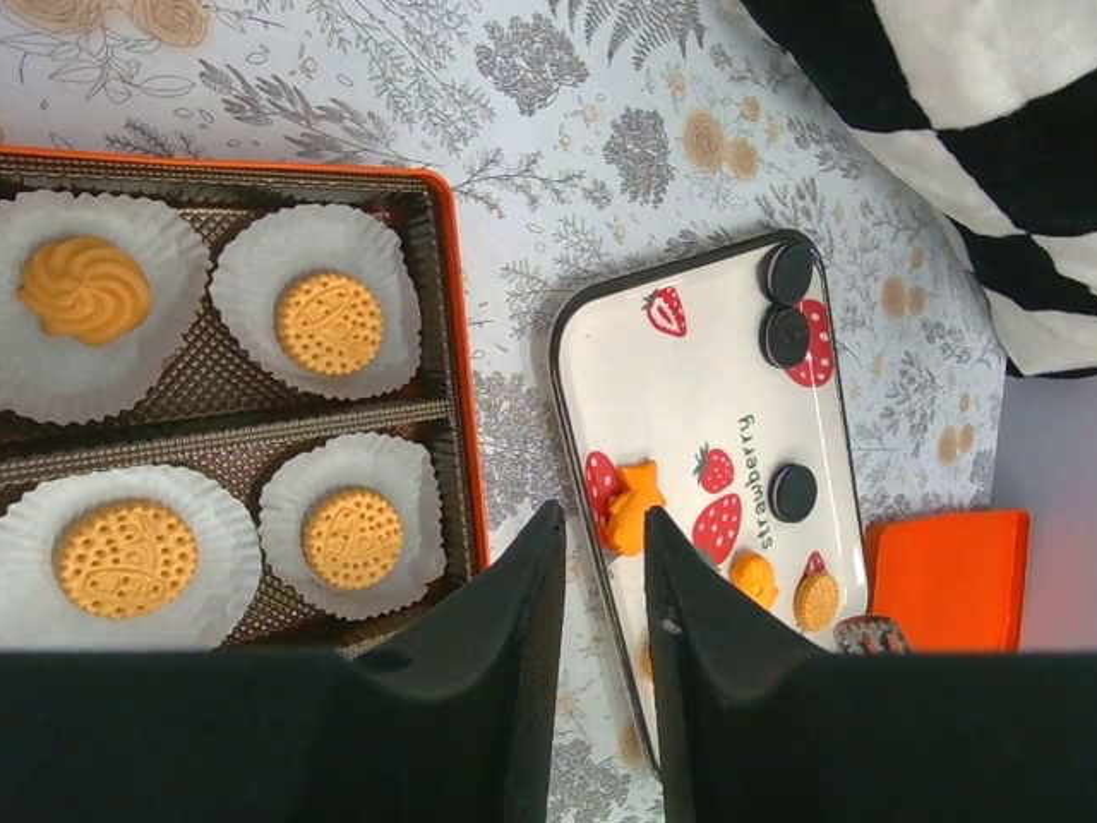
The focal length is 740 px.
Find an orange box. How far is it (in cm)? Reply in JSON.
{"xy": [948, 558], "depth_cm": 74.9}
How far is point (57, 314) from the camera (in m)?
0.274
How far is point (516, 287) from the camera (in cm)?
42.0
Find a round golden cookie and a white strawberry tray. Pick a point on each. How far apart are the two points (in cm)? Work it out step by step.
Round golden cookie: at (125, 558), depth: about 29.5 cm
White strawberry tray: at (676, 398), depth: about 50.2 cm
Offset across the image: about 24.9 cm
Depth offset = 50.2 - 29.5 = 20.7 cm
Straight-line distance = sqrt(offset across the image^2 + depth offset^2) = sqrt(24.9^2 + 20.7^2) = 32.4 cm
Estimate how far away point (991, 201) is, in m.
0.541
